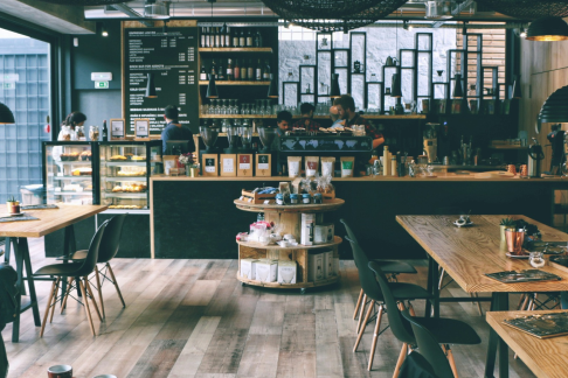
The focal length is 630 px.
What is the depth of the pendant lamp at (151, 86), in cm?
954.7
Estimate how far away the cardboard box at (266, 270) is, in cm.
576.6
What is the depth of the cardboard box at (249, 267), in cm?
584.4
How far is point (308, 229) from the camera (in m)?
5.746
